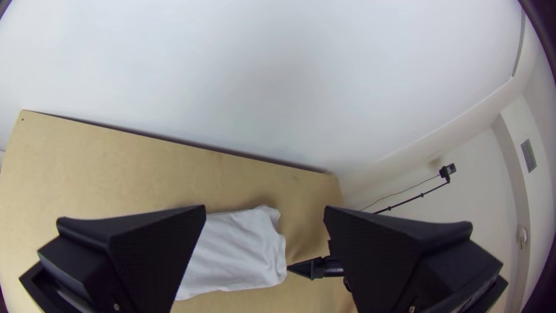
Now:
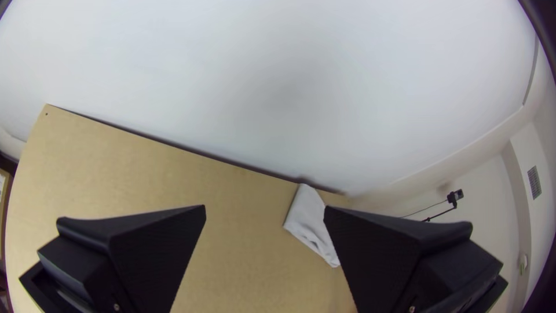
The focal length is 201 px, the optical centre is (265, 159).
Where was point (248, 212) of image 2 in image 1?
[228, 198]
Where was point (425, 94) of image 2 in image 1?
[407, 60]
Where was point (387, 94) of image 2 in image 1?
[364, 61]
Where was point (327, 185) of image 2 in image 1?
[312, 165]
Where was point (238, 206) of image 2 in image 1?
[217, 192]
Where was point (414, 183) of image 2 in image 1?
[404, 159]
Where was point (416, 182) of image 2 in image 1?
[406, 158]
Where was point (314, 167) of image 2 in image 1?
[295, 146]
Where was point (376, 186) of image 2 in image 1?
[364, 164]
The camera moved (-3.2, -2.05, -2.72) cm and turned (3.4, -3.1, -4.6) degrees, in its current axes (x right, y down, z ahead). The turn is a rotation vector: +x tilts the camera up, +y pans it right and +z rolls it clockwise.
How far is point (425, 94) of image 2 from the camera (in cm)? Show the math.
Same point in image 1: (407, 60)
Lens distortion: too large to triangulate
Depth by eye: about 35.8 cm
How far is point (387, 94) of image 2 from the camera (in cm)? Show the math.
Same point in image 1: (364, 61)
Lens distortion: too large to triangulate
Depth by eye: about 37.0 cm
